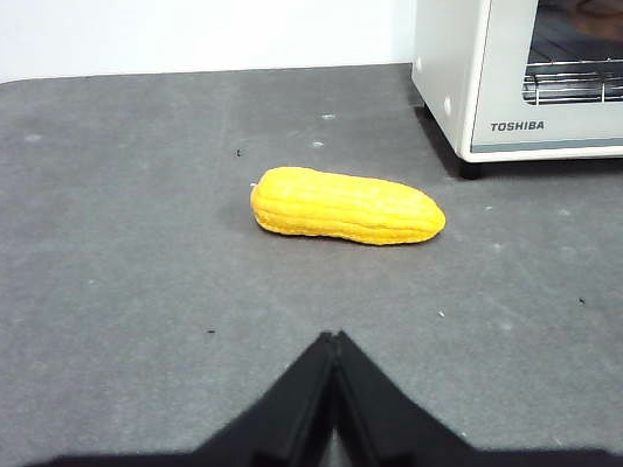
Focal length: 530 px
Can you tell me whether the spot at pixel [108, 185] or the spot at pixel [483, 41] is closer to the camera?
The spot at pixel [483, 41].

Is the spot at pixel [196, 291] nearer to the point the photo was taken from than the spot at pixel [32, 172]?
Yes.

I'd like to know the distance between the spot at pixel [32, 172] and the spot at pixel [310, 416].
About 477 mm.

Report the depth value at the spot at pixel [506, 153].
About 407 mm.

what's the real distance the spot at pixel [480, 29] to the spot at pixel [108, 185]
About 320 mm.

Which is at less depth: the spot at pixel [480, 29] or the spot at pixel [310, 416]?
The spot at pixel [310, 416].

